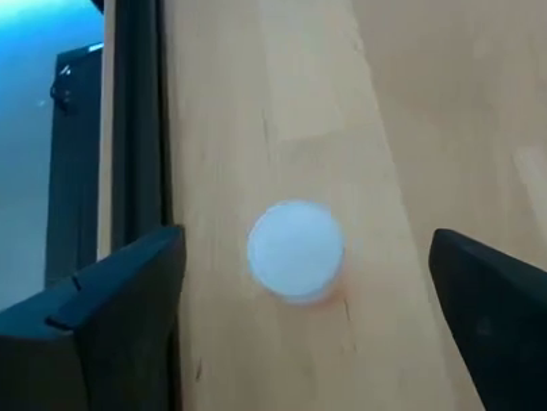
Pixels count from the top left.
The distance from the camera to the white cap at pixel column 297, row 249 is 4.6 inches.
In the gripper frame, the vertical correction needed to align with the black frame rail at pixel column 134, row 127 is 0.3 inches up.
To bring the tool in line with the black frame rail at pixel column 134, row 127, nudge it left.
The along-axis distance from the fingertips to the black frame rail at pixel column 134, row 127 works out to 3.6 inches.
